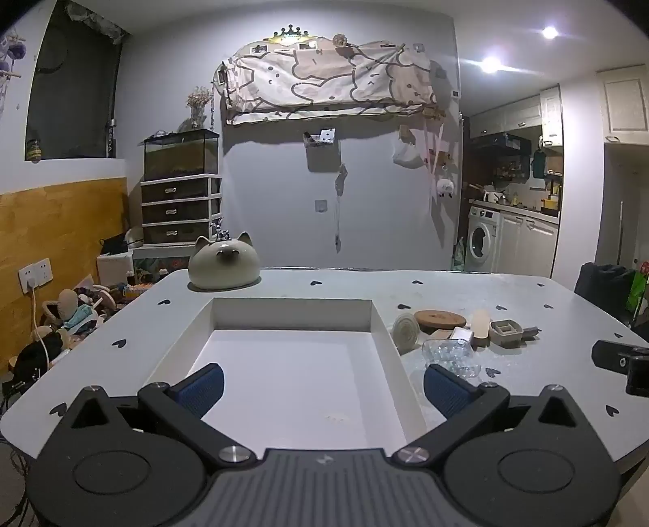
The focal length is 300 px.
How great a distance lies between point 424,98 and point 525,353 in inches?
46.64

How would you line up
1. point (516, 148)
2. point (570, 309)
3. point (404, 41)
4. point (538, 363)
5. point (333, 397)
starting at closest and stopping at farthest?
point (333, 397), point (538, 363), point (570, 309), point (404, 41), point (516, 148)

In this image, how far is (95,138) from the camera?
1009 mm

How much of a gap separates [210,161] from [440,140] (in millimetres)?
1030

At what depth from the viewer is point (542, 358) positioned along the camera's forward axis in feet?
1.275

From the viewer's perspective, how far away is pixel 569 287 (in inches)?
61.82

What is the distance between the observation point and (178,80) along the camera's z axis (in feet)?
3.507

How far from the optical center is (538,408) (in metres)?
0.068

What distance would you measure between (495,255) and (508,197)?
745 mm

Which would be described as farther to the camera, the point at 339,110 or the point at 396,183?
the point at 396,183

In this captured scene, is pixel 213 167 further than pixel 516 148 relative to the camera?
No

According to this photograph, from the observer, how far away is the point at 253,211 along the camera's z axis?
1.334 meters

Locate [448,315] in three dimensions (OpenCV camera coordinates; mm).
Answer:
(227, 35, 514)

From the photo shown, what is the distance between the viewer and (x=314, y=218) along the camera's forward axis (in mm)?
1350

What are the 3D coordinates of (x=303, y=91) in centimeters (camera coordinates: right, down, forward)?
(-8.5, -89.5, 109.8)

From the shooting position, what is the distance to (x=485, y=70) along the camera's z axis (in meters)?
1.512

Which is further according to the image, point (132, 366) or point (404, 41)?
point (404, 41)

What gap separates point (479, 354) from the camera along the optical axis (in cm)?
41.8

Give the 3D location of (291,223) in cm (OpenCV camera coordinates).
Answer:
(-14.3, -33.4, 135.7)

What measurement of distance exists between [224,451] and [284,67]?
1465 millimetres

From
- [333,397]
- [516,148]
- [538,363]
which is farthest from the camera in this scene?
[516,148]

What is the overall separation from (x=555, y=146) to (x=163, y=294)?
256.9cm

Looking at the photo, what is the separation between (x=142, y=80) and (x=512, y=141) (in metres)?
3.138
